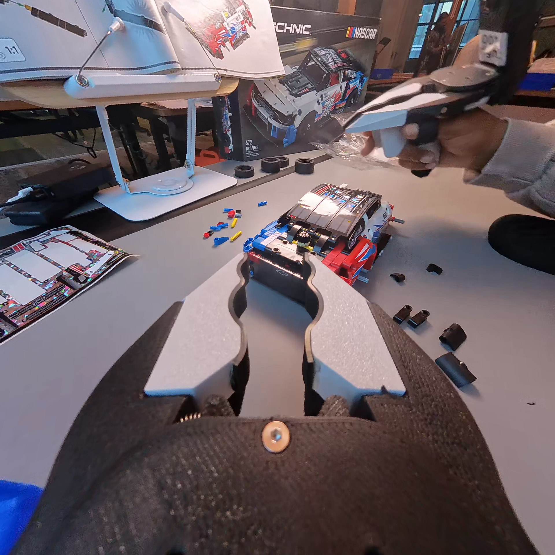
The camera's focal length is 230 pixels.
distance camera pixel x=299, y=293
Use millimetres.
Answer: Looks like 226 mm.
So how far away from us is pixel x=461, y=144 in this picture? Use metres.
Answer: I'd estimate 0.284 m.
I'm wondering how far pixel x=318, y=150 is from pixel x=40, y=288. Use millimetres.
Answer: approx 665 mm
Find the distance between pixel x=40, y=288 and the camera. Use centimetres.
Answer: Somewhere near 24.4 cm.
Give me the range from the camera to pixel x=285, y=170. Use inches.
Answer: 21.3 in.
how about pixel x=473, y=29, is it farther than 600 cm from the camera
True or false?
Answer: false
